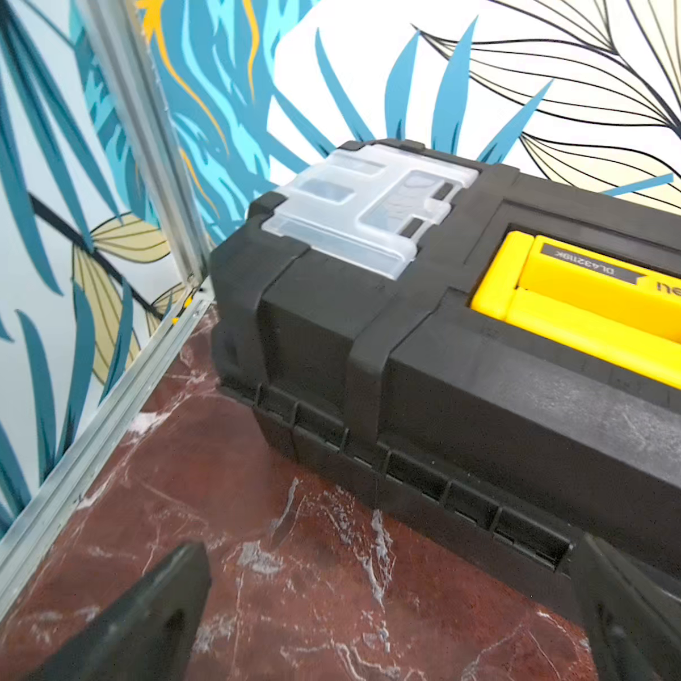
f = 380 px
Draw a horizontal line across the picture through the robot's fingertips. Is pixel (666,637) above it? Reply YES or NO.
NO
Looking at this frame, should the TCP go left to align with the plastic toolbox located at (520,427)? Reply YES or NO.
NO
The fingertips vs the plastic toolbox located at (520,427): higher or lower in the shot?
lower
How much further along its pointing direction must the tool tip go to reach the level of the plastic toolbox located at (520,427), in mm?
57
